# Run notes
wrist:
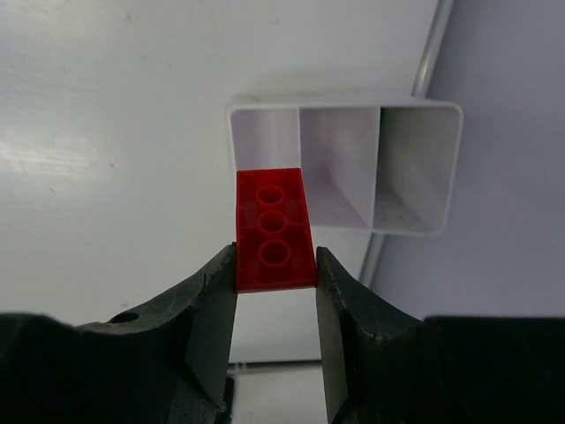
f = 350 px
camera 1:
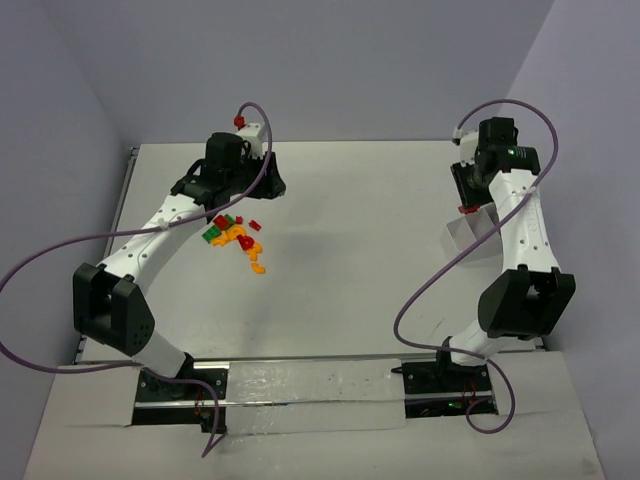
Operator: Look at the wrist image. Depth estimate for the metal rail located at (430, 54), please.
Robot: About 341 mm
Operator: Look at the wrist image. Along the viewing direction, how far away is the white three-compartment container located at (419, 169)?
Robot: About 277 mm
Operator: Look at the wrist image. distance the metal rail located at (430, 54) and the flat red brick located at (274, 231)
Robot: About 289 mm
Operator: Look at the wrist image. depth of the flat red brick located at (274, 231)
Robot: About 155 mm
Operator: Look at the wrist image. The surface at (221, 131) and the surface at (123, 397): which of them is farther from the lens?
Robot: The surface at (221, 131)
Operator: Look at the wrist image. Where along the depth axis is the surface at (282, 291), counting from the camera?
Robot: About 414 mm
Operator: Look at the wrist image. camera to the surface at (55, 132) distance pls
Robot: About 293 mm
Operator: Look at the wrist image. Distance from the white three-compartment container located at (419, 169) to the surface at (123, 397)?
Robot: About 266 mm
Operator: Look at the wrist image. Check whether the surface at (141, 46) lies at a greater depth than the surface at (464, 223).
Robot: No
